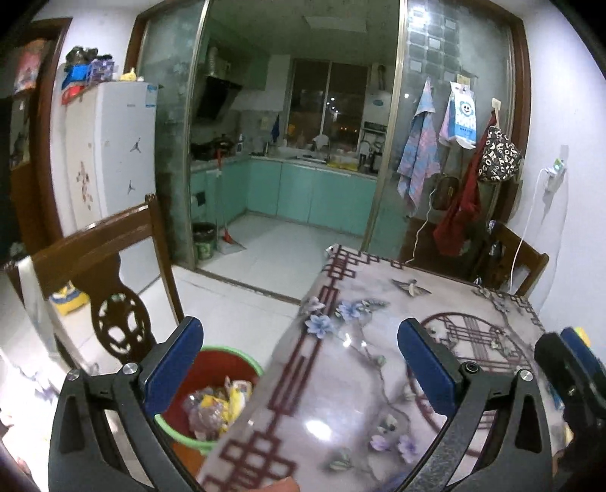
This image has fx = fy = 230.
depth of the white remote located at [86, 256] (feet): can't see any white remote
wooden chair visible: yes
